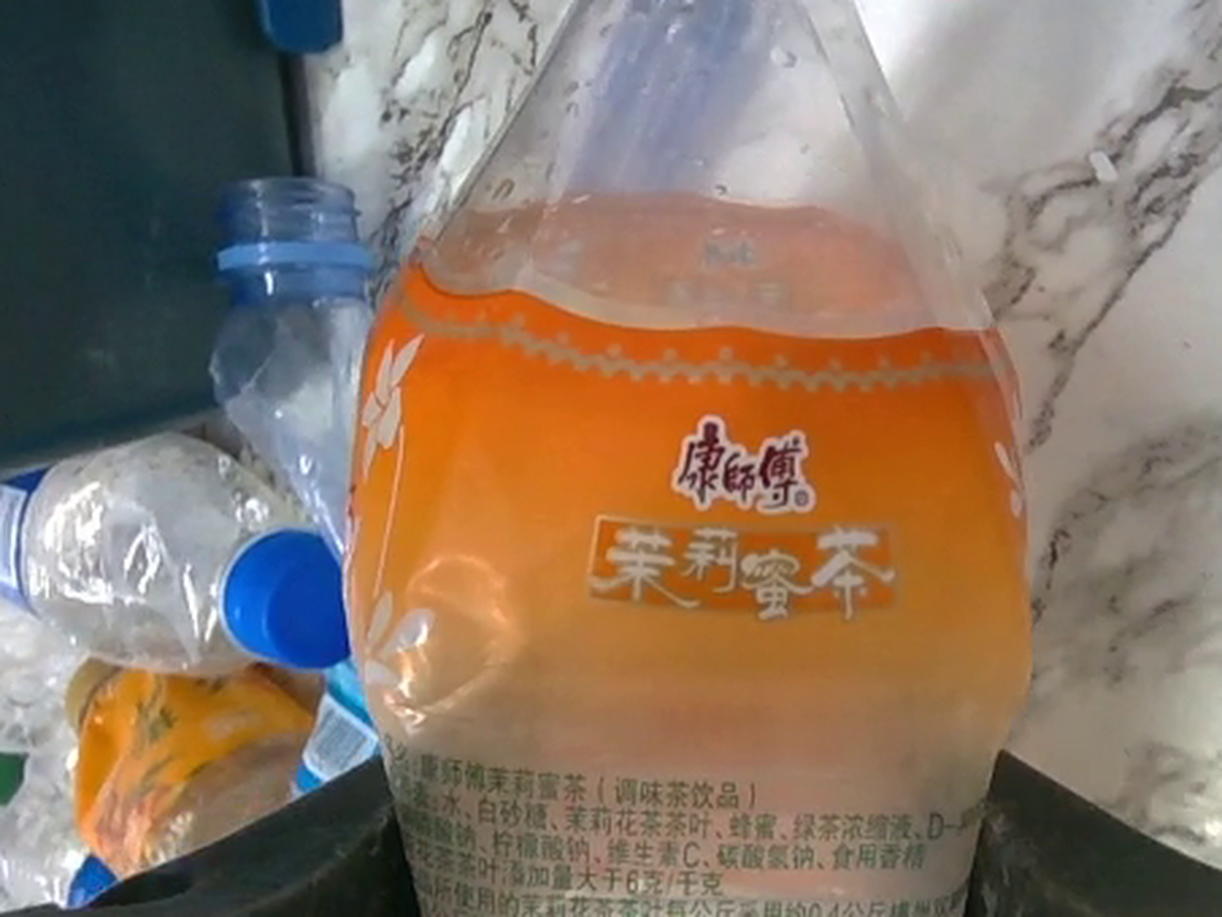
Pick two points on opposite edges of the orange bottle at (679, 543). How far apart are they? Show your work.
True size ~ 5.7 cm
Edge pixels: (352, 543), (1023, 543)
Size in the image = 1023 - 352 = 671 px
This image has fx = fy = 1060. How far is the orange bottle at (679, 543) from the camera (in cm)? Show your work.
Distance = focal length * true size / size in the image = 1060 * 5.7 / 671 = 9.0 cm
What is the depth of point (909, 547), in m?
0.086
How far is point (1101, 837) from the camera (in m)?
0.085
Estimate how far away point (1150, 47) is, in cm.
14.8
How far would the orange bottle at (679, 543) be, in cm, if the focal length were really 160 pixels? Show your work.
Distance = focal length * true size / size in the image = 160 * 5.7 / 671 = 1.4 cm
